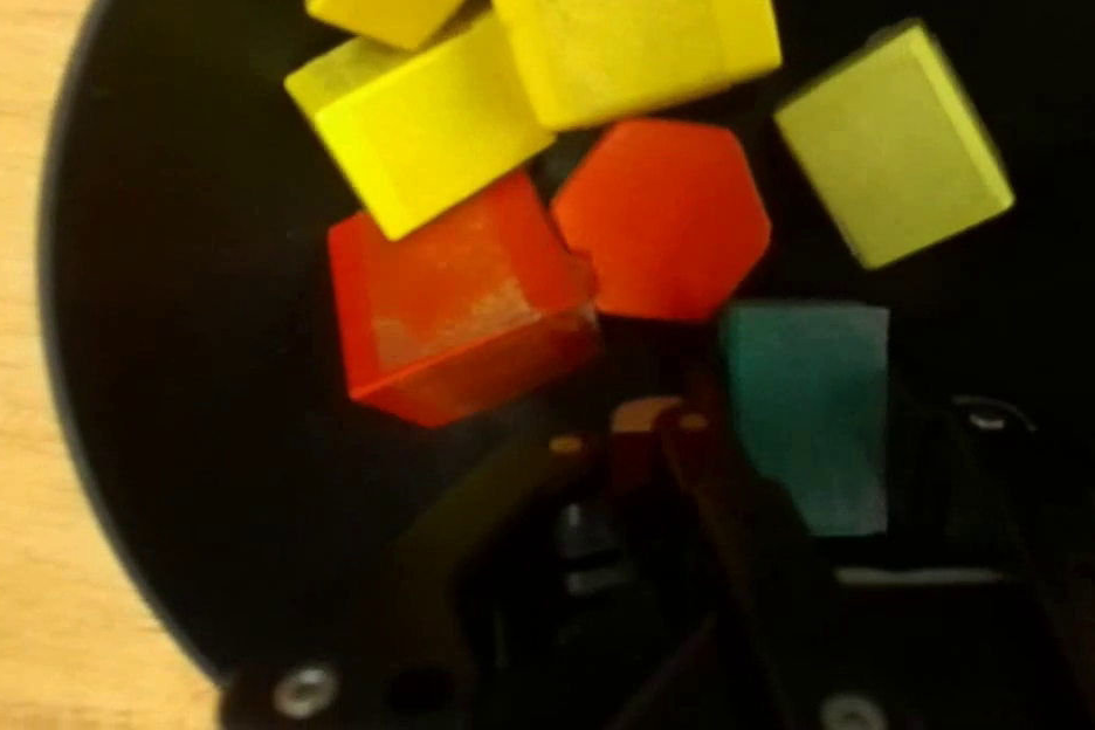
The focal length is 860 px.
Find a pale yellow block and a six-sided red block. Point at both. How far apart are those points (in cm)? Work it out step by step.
Pale yellow block: at (895, 145), depth ≈ 14.3 cm
Six-sided red block: at (666, 221), depth ≈ 13.9 cm
Offset in the image plane ≈ 4.0 cm
Depth offset = 14.3 - 13.9 = 0.4 cm
Straight-line distance = √(offset in the image plane² + depth offset²) = √(4.0² + 0.4²) = 4.0 cm
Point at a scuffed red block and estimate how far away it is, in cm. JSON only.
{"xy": [443, 291], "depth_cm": 13.8}
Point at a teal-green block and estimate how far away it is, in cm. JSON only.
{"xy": [812, 385], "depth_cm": 14.5}
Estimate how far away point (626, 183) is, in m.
0.14
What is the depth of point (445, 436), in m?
0.17
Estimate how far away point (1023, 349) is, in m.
0.16
